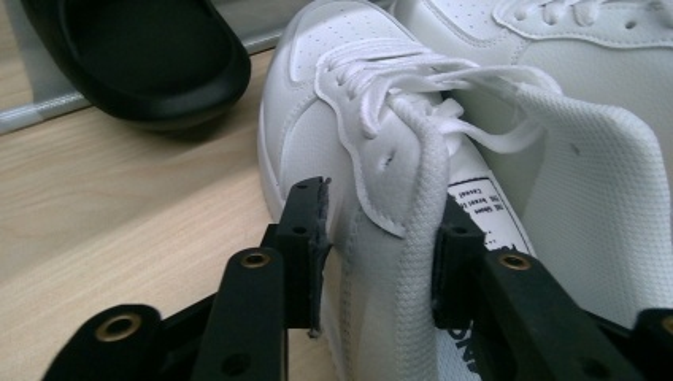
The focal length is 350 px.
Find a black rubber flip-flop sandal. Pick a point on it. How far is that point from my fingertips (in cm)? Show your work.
Where the fingertips would meet: at (365, 213), depth: about 11.4 cm
Black rubber flip-flop sandal: at (149, 54), depth: about 18.9 cm
Ahead = object depth - fingertip depth = 18.9 - 11.4 = 7.5 cm
Right of the fingertips: about -11.3 cm
Down from the fingertips: about -8.3 cm
Total distance = sqrt(ahead^2 + right^2 + down^2) = sqrt(7.5^2 + (-11.3)^2 + (-8.3)^2) = 15.9 cm
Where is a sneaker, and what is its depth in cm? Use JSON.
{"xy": [362, 127], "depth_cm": 9.7}
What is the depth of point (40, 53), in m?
0.233
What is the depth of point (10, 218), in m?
0.168
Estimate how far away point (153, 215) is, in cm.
17.6
